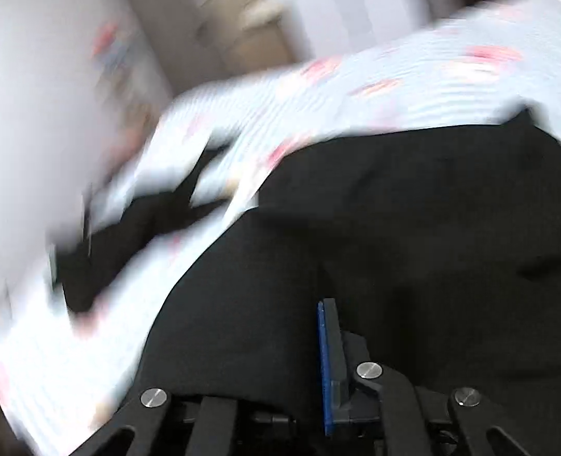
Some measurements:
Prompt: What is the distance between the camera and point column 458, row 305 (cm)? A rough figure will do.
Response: Approximately 22 cm.

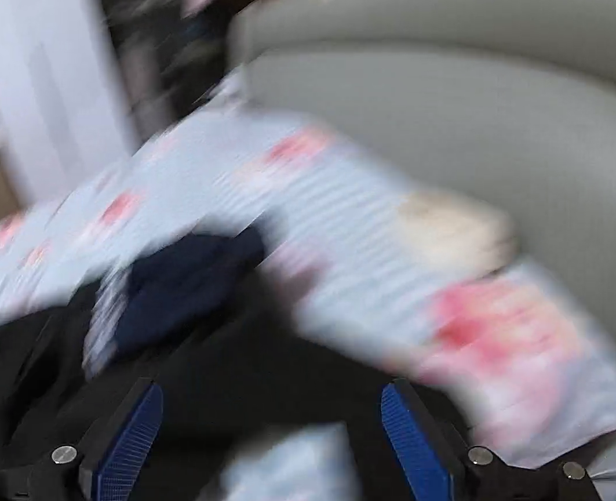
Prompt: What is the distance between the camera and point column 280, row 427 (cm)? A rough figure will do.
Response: Approximately 28 cm.

